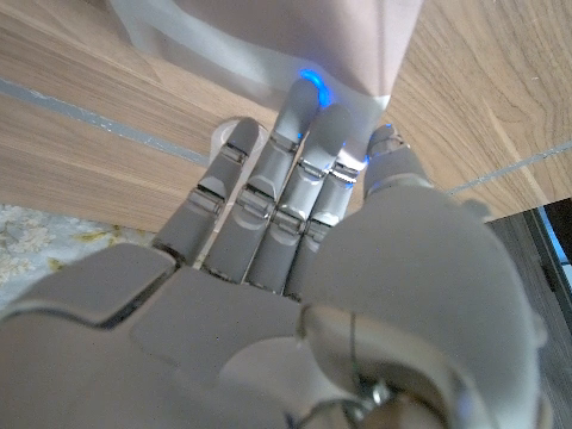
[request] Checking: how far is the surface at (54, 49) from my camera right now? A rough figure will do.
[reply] 0.20 m.
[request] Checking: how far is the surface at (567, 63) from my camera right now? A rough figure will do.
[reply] 0.25 m.
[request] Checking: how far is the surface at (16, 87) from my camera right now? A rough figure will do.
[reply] 0.23 m.
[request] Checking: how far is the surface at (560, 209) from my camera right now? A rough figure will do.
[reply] 1.33 m.
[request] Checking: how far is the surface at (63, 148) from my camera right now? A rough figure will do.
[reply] 0.29 m.
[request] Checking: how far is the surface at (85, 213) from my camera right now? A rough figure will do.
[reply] 0.43 m.
